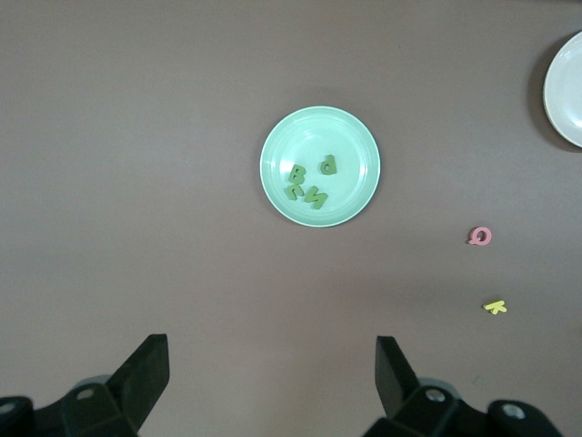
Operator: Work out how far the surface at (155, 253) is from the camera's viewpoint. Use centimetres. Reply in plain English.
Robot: Along the camera's viewing axis, the surface at (155, 253) is 63.8 centimetres out.
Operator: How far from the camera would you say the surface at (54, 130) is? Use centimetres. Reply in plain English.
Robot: The camera is separated from the surface at (54, 130) by 62.4 centimetres.
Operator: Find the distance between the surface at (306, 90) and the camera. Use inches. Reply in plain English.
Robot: In camera coordinates, the surface at (306, 90) has a depth of 23.6 inches.
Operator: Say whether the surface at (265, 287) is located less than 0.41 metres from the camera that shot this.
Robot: No
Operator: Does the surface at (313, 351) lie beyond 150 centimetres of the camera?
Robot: No
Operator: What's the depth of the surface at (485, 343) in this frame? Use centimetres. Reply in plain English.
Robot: Relative to the camera, the surface at (485, 343) sits at a depth of 62.9 centimetres.
